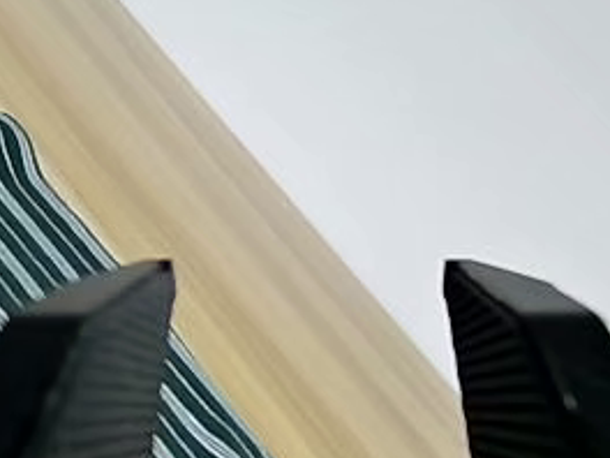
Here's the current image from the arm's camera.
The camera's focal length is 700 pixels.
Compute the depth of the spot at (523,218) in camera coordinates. It's about 625 mm away.
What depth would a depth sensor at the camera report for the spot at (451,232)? Roughly 637 mm from the viewpoint.
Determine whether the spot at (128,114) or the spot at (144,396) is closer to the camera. That's the spot at (144,396).
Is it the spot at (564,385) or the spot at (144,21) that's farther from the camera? The spot at (144,21) lies farther out.
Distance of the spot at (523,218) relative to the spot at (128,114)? Best guess: 347 mm.
